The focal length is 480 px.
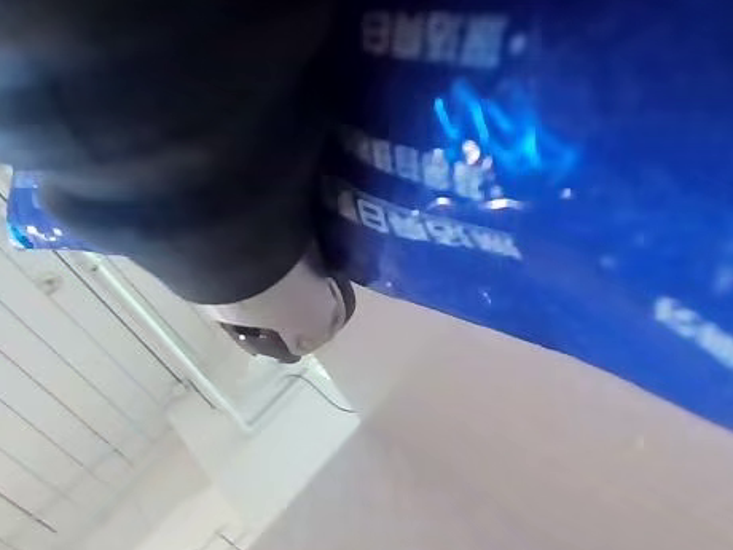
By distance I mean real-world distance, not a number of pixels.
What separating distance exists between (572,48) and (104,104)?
0.176ft

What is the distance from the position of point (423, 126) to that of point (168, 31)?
0.113ft

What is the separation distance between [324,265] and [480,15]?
59 millimetres

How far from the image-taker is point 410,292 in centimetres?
9.9

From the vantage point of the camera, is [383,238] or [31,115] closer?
[31,115]

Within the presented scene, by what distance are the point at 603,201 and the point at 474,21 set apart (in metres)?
0.02

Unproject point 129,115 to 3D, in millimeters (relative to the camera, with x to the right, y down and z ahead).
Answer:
(-30, -20, 59)

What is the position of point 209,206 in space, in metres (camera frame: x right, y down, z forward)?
(-0.023, -0.010, 0.068)

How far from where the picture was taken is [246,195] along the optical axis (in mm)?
72

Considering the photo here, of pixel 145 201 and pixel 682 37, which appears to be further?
pixel 145 201

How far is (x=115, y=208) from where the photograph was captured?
0.215 feet

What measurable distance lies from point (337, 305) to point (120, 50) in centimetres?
6.8

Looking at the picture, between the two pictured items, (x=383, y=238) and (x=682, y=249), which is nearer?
(x=682, y=249)

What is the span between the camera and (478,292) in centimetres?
7.9

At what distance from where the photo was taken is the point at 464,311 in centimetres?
8.9

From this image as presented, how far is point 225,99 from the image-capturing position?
0.07m

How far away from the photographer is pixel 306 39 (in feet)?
0.22

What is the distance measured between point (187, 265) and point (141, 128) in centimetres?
2.5

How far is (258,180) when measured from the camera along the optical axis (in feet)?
0.24

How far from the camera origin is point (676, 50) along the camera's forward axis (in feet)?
0.15

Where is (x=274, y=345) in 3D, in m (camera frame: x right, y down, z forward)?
(-0.021, 0.016, 0.110)
